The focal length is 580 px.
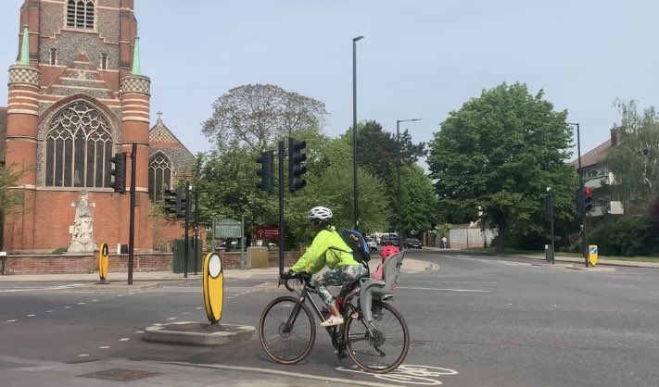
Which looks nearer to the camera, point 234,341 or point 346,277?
point 346,277

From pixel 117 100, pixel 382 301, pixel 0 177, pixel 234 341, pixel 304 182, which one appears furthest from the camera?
pixel 117 100

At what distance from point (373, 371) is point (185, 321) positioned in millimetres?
4842

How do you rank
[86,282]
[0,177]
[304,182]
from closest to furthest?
[304,182]
[86,282]
[0,177]

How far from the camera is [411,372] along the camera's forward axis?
246 inches

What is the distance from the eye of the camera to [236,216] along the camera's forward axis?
120 ft

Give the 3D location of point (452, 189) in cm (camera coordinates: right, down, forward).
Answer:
(1116, -38, 5256)

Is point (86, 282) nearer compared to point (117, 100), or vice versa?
point (86, 282)

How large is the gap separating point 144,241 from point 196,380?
1718 inches

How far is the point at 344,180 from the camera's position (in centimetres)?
4438

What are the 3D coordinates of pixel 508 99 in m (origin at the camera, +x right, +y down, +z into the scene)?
(15.88, -8.35, 51.53)

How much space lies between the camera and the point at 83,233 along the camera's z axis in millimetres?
34719

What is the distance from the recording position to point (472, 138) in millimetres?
50844

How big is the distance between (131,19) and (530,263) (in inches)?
1536

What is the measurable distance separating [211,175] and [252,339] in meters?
31.0

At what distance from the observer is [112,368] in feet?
20.9

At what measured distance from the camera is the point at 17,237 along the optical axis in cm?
4306

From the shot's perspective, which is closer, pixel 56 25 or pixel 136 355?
pixel 136 355

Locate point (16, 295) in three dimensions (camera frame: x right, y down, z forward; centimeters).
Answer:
(-868, 284, 1609)

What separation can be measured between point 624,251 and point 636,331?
39348 millimetres

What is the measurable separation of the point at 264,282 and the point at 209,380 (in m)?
14.8

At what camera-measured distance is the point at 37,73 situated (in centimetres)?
4516

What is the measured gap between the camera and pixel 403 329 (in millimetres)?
6121
